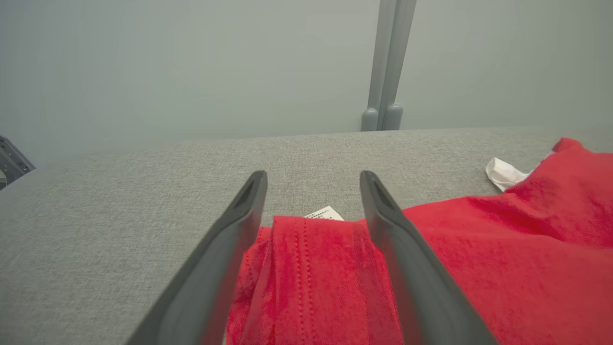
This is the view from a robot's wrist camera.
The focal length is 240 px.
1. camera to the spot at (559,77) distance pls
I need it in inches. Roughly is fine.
21 in
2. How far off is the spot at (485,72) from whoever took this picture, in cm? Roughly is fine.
54 cm
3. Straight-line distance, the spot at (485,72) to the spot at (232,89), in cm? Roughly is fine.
59 cm
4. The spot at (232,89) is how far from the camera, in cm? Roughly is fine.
54 cm
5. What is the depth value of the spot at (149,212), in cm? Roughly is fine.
19 cm
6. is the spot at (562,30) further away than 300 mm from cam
Yes
